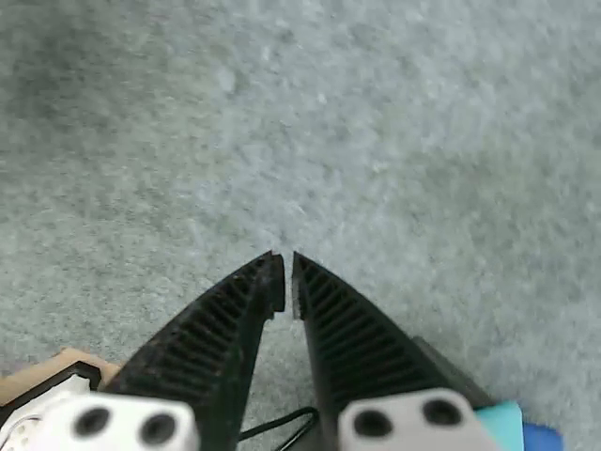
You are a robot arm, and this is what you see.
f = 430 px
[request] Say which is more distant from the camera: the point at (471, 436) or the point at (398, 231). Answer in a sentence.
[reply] Between the point at (471, 436) and the point at (398, 231), the more distant from the lens is the point at (398, 231).
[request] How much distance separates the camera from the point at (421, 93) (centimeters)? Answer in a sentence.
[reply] The point at (421, 93) sits 22.4cm from the camera.
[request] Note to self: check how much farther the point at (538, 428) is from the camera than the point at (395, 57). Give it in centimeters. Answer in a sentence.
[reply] Depth-wise, the point at (538, 428) exceeds the point at (395, 57) by 7.6cm.
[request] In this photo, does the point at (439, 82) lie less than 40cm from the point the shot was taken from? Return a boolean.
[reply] True
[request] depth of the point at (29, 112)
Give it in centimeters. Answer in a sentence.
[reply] The estimated depth of the point at (29, 112) from the camera is 21.1cm.
